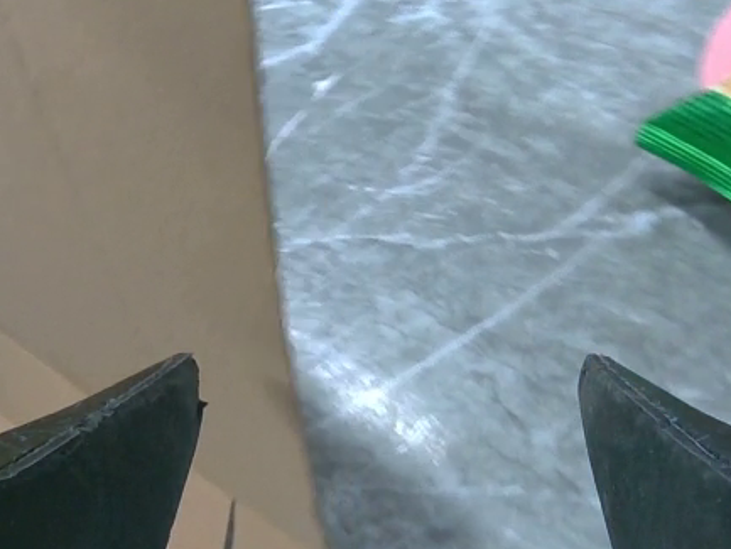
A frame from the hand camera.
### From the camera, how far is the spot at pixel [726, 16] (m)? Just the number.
0.393

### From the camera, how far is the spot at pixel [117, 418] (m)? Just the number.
0.109

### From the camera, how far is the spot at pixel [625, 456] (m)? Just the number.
0.114

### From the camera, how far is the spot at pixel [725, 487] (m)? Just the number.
0.076

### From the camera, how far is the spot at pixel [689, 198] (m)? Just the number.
0.375

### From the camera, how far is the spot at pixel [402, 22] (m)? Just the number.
0.481

